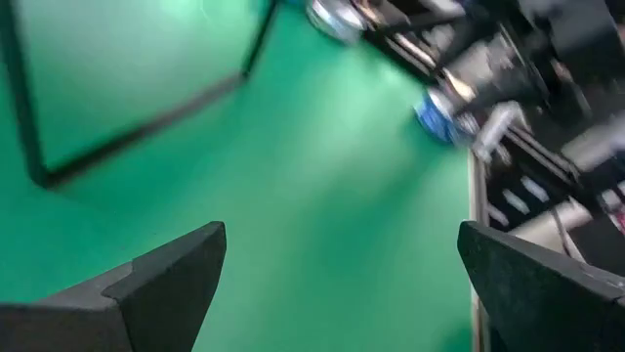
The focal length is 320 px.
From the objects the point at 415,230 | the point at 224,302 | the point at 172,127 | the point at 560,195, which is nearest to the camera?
the point at 224,302

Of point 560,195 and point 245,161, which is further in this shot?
point 560,195

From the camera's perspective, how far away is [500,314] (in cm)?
8.7

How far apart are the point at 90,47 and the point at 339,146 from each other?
214mm

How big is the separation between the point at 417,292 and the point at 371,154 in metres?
0.142

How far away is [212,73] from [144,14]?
8.4 centimetres

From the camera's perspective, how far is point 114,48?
240 mm

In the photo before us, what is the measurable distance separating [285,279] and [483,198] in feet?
0.995

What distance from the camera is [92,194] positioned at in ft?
0.552

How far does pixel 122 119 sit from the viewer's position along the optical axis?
205 millimetres

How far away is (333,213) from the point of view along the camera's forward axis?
24.8cm

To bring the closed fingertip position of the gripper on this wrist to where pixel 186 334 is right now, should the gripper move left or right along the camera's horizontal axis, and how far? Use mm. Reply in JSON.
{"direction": "left", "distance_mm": 44}

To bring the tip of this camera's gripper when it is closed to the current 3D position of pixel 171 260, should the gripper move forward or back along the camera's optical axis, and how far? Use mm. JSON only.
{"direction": "back", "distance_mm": 35}

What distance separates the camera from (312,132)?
299 millimetres

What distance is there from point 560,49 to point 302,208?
228mm

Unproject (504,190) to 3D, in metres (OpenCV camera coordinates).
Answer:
(0.355, 0.021, 0.589)

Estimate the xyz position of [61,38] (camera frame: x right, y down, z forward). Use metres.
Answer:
(-0.180, -0.099, 0.222)

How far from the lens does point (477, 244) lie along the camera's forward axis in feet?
0.316

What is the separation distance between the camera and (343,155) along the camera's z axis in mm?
301

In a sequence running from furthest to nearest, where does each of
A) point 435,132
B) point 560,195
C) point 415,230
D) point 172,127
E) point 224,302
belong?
1. point 560,195
2. point 435,132
3. point 415,230
4. point 172,127
5. point 224,302

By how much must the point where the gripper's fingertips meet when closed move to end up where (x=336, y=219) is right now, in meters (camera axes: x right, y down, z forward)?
(0.006, 0.012, 0.136)

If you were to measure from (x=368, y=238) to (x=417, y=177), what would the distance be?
0.125 meters

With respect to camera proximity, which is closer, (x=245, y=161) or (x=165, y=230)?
(x=165, y=230)

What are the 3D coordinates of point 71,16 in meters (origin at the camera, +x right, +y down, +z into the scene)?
(-0.186, -0.125, 0.239)

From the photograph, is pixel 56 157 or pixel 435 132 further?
pixel 435 132

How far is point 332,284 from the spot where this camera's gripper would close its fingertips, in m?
0.111

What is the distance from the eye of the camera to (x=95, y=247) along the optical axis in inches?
6.05
